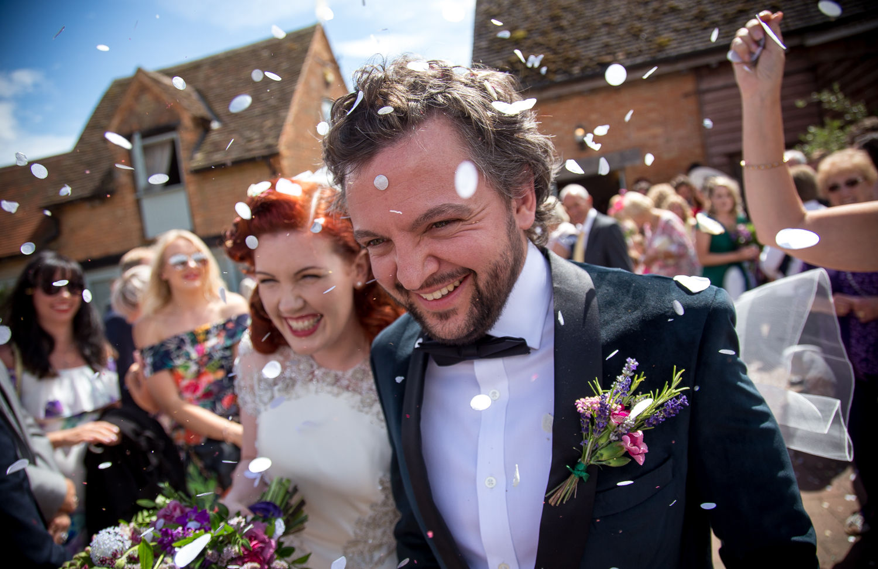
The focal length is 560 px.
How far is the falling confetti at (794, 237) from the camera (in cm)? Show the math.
Edges: (775, 238), (819, 238)
True size ≈ 5.3 cm
Apparent size = 819 - 775 = 44 px
Distance from the camera = focal length * true size / apparent size = 560 * 5.3 / 44 = 67.5 cm
